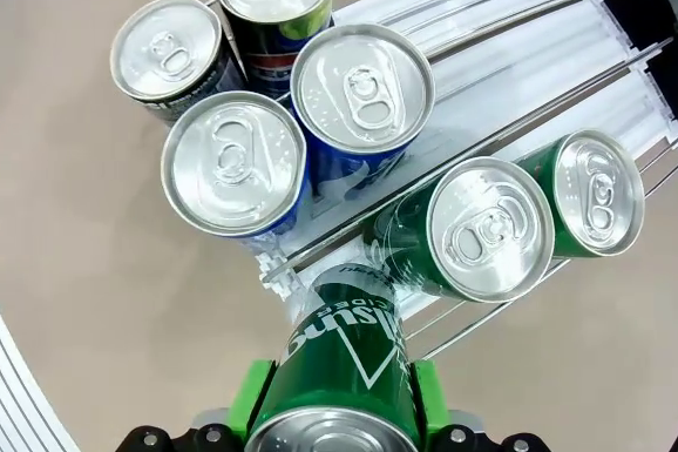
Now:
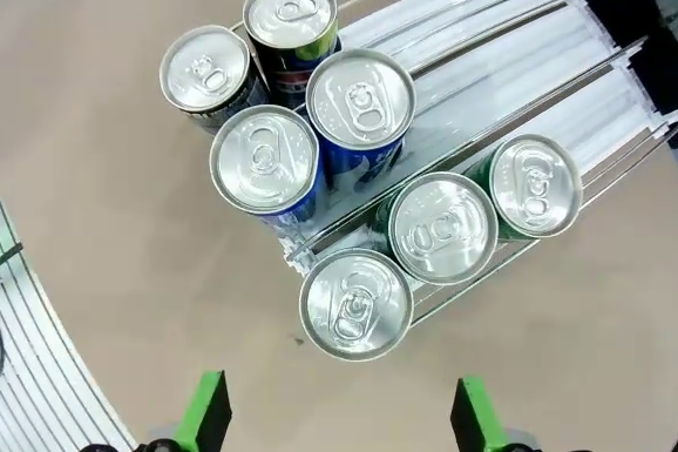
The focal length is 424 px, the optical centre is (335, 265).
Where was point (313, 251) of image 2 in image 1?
[295, 270]
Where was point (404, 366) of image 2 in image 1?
hidden
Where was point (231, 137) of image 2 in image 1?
[191, 133]
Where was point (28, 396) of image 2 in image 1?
out of view
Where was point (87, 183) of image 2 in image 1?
[41, 185]
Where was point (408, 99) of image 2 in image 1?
[424, 89]
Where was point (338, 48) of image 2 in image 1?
[333, 27]
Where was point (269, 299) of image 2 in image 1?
[242, 324]
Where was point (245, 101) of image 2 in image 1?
[214, 88]
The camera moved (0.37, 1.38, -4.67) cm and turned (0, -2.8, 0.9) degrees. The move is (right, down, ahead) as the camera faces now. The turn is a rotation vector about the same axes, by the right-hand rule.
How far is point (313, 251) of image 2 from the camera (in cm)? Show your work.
In image 1: (295, 270)
Lens distortion: small
With the camera's turn undone = (295, 270) rotated by (0, 2.8, -0.9) degrees = (316, 270)
Disparity in y = 270 - 251 = 19 px
Pixels from centre = 270 - 265 = 5 px
Depth = (focal length * move down - pixels from centre * move ahead) / disparity = (424 * 1.38 - 5 * (-4.67)) / 19 = (585.12 - (-23.35)) / 19 = 608.47 / 19 = 32.0 cm
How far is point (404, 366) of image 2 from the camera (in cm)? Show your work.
In image 1: hidden, so can't triangulate
Depth: about 33.2 cm
